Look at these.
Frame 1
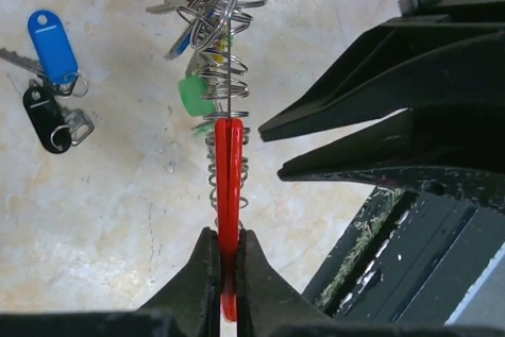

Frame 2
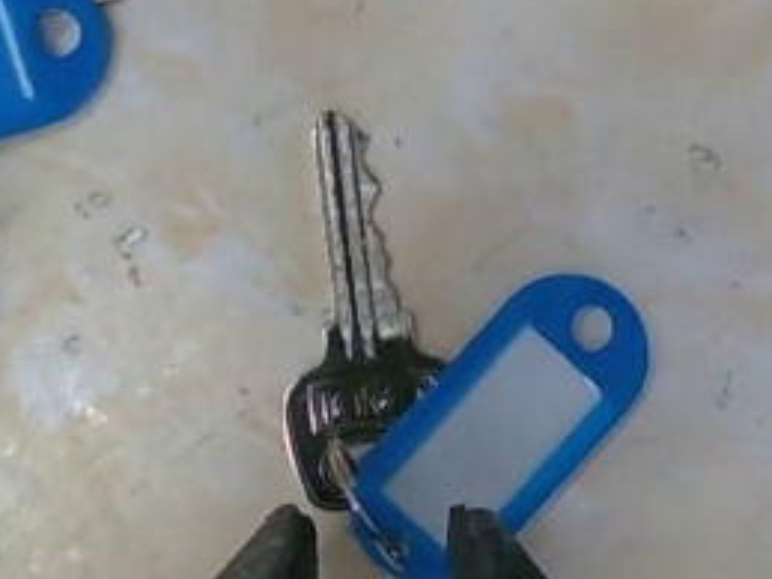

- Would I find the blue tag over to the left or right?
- Right.
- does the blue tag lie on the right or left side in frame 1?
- Left.
